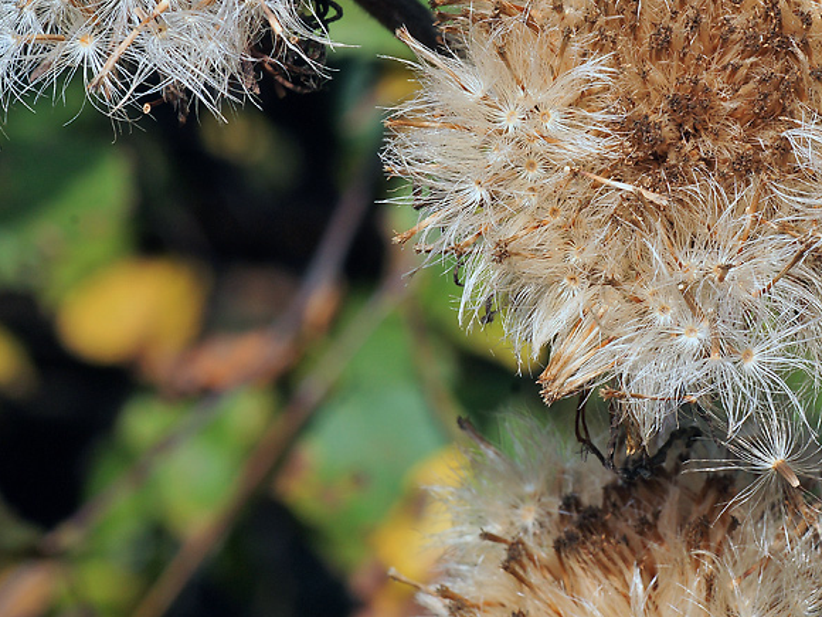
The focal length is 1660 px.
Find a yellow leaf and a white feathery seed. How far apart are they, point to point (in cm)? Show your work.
Yellow leaf: pixel (133, 312), depth ≈ 21.4 cm
White feathery seed: pixel (689, 118), depth ≈ 9.8 cm
Difference across the image ≈ 7.3 cm
Depth difference = 21.4 - 9.8 = 11.6 cm
Straight-line distance = √(difference across the image² + depth difference²) = √(7.3² + 11.6²) = 13.7 cm
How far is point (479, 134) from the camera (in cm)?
9.9
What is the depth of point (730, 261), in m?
0.097
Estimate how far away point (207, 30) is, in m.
0.101
